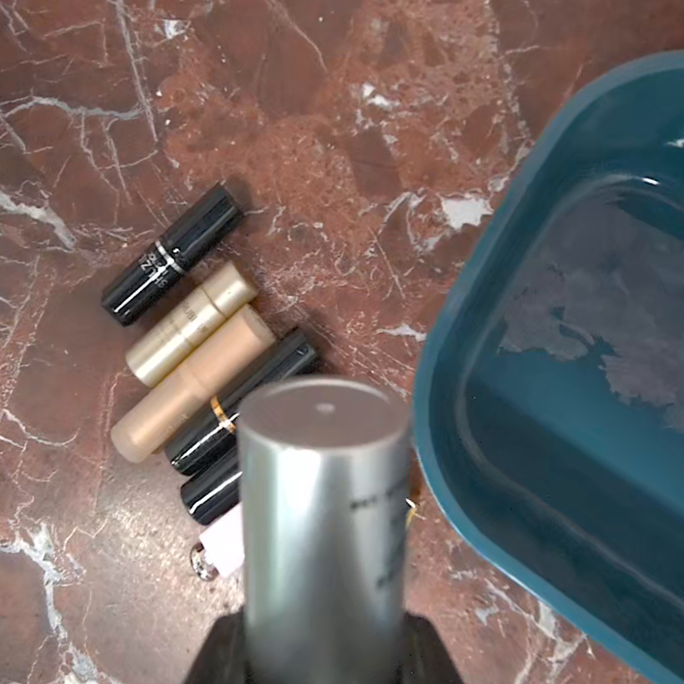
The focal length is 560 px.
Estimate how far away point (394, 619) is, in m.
0.074
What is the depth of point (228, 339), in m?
0.245
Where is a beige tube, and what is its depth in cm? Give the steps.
Position in the image: (244, 336)
Edges: (118, 451), (262, 320)
Apparent size = √((262 − 118)² + (451 − 320)²) = 195 px
Actual size ≈ 8.5 cm
Depth = focal length × actual size ÷ apparent size = 560 × 8.5 ÷ 195 = 24.4 cm
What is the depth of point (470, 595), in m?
0.231
